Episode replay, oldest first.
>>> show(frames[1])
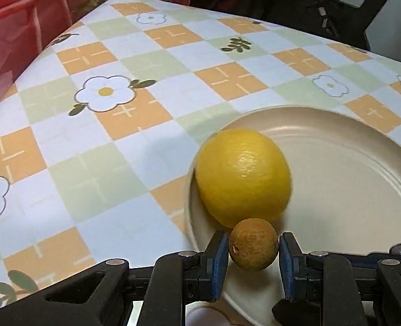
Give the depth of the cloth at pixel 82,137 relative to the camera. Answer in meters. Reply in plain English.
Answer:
The z-distance from the camera to the cloth at pixel 82,137 is 0.243 meters.
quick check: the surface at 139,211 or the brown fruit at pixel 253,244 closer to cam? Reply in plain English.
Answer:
Between the surface at 139,211 and the brown fruit at pixel 253,244, the one closer to the camera is the brown fruit at pixel 253,244.
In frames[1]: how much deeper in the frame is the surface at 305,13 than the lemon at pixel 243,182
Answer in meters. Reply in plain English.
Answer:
From the viewpoint, the surface at 305,13 is farther than the lemon at pixel 243,182 by approximately 0.802 meters.
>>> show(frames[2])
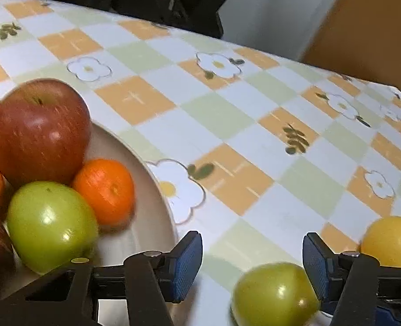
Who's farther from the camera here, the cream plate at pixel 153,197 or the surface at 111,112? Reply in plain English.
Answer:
Of the cream plate at pixel 153,197 and the surface at 111,112, the one sitting further away is the surface at 111,112.
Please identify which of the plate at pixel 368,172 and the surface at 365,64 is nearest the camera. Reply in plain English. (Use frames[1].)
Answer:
In the depth comparison of the plate at pixel 368,172 and the surface at 365,64, the closer one is the plate at pixel 368,172.
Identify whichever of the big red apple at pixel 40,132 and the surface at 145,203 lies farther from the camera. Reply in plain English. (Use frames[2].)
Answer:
When the big red apple at pixel 40,132 and the surface at 145,203 are compared by camera distance, the farther is the surface at 145,203.
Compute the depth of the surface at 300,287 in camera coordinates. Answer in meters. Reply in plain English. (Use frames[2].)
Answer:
The z-distance from the camera to the surface at 300,287 is 0.137 meters.
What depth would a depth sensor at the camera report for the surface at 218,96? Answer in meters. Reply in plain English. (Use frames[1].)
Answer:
From the lens, the surface at 218,96 is about 0.294 meters away.
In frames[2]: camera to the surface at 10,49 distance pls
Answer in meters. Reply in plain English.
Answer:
The surface at 10,49 is at a depth of 0.270 meters.
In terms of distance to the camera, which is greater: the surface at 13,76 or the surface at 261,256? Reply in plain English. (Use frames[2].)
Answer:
Of the two, the surface at 13,76 and the surface at 261,256, the farther is the surface at 13,76.
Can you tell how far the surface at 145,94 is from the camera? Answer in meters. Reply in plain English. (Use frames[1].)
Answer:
In camera coordinates, the surface at 145,94 has a depth of 0.284 meters.
